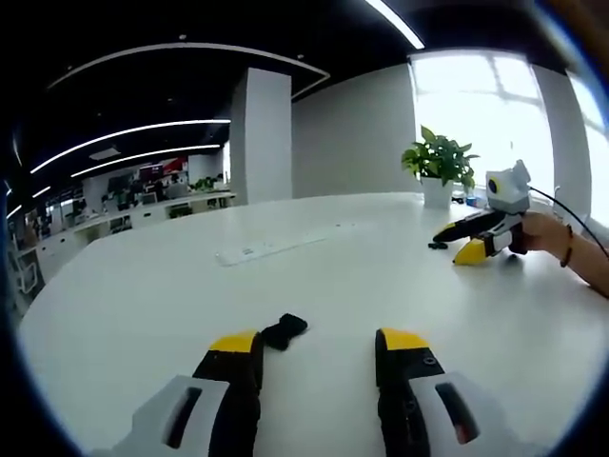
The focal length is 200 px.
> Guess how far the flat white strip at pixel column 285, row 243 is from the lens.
29 centimeters
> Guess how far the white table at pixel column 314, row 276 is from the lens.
20 centimeters
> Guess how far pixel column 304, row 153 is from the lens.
328 centimeters
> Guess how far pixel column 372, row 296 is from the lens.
16 centimeters
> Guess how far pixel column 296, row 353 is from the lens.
11 centimeters
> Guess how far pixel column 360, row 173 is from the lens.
257 centimeters
